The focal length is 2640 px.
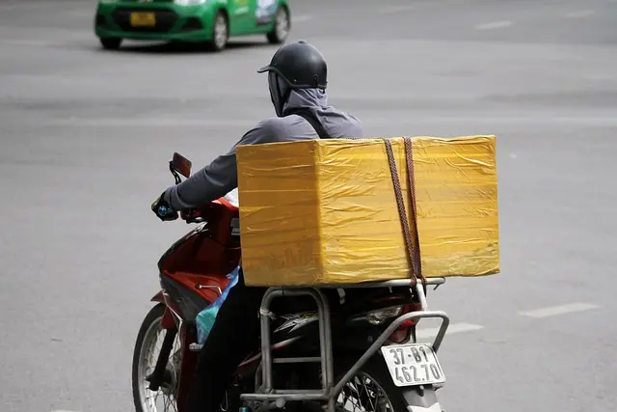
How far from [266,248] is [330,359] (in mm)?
445

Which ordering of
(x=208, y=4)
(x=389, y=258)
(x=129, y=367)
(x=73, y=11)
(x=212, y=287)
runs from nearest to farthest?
(x=389, y=258)
(x=212, y=287)
(x=129, y=367)
(x=208, y=4)
(x=73, y=11)

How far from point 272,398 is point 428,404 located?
34.9 inches

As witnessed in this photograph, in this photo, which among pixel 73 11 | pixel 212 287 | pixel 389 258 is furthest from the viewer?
pixel 73 11

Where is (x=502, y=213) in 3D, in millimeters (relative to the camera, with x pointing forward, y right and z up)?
(20178, 1484, -59)

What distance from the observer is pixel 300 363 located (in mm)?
9405

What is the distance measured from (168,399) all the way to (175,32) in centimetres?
3244

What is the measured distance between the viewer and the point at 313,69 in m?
9.50

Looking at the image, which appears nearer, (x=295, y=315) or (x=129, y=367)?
(x=295, y=315)

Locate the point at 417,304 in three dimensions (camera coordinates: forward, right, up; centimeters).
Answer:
(883, 37, -33)

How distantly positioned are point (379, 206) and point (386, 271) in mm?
216

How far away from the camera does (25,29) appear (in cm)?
5037

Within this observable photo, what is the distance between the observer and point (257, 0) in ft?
155

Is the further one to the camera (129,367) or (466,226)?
(129,367)

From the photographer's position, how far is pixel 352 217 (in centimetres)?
853

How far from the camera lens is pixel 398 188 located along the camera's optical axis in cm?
869

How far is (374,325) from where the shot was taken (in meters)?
8.85

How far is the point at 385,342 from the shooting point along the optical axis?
8.77 meters

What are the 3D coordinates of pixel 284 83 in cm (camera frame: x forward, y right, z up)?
(952, -9, 44)

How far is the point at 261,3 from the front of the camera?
47033 millimetres

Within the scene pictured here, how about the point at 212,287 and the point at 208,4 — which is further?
the point at 208,4

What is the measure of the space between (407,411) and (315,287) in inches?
21.5

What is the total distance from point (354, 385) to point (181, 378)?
53.4 inches
